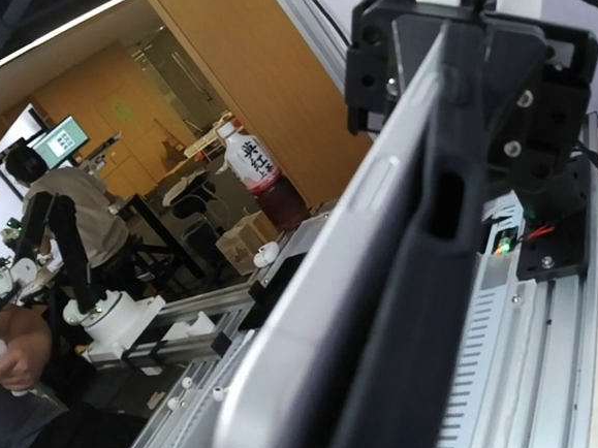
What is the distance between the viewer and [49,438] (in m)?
0.895

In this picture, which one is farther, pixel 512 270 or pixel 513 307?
pixel 512 270

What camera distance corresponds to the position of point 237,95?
5.295 ft

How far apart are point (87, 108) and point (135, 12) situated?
1.089 meters

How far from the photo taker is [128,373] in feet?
2.996

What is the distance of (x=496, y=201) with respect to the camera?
24.79 inches

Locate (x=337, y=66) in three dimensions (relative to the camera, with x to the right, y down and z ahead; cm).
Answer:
(5.6, -23.0, 75.4)

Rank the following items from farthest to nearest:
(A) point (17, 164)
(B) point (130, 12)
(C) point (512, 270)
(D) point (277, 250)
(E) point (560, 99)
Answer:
1. (B) point (130, 12)
2. (A) point (17, 164)
3. (D) point (277, 250)
4. (C) point (512, 270)
5. (E) point (560, 99)

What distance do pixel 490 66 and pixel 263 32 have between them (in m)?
1.414

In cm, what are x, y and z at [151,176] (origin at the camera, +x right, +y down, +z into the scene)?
(-148.2, -48.3, 517.3)

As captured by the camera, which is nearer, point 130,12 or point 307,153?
point 307,153

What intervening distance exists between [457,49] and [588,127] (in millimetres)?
615

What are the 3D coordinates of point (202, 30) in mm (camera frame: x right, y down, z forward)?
(-288, -583, 1520)

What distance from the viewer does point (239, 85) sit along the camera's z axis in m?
1.592

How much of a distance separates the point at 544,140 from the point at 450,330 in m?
0.161

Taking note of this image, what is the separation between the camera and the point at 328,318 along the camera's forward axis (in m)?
0.065

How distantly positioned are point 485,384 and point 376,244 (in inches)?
15.18

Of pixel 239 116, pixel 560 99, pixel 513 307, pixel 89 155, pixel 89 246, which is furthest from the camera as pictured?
pixel 89 155

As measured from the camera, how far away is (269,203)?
38.55 inches

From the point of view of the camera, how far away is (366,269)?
73mm

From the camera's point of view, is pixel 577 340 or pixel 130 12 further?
pixel 130 12

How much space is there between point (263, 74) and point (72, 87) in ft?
13.544

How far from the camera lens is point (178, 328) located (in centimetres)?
89.9
